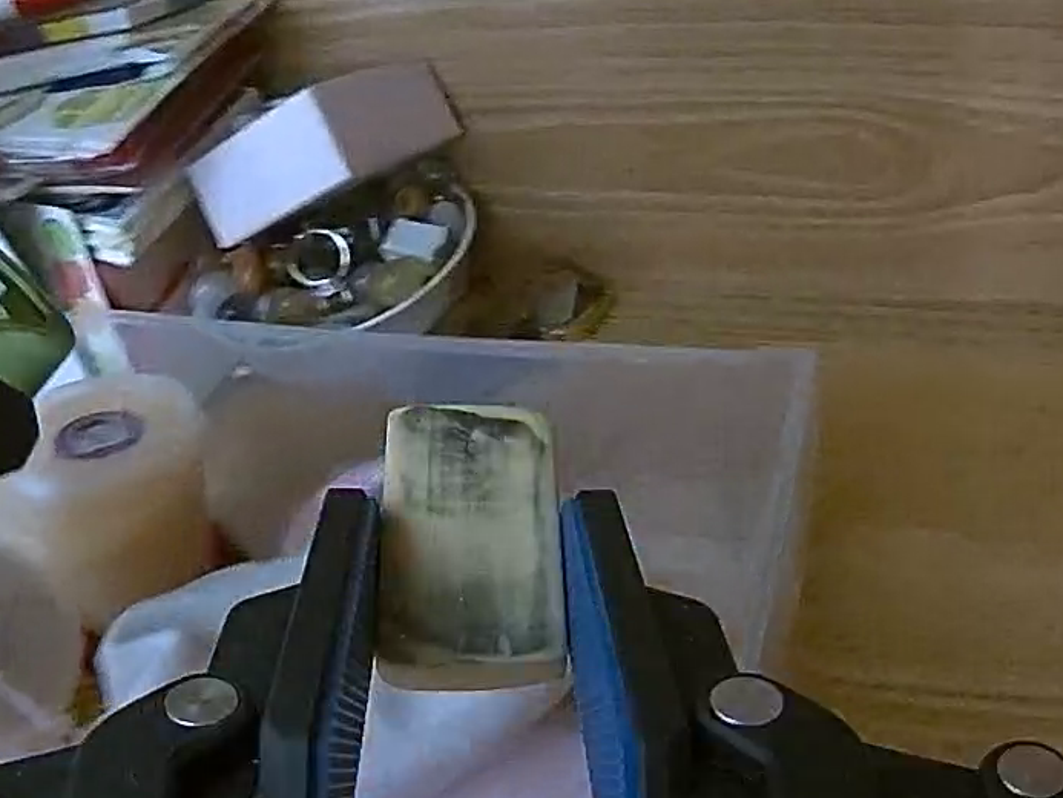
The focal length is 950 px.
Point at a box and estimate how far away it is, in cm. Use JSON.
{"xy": [342, 131], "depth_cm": 30.4}
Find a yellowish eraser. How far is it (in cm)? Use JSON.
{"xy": [471, 499], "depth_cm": 12.3}
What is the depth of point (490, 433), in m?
0.129
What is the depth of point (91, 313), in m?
0.327
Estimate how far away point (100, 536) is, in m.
0.252
